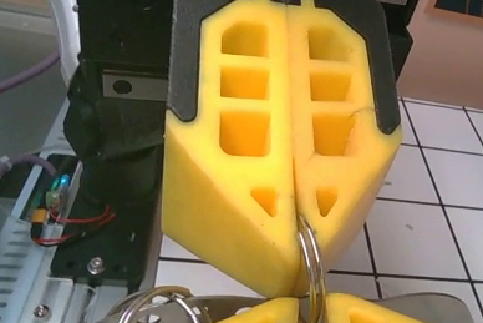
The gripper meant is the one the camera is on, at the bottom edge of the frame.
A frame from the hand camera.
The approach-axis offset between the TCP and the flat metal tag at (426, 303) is 26.8 cm.
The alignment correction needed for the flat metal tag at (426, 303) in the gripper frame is 11.2 cm to the right and 26.2 cm down.
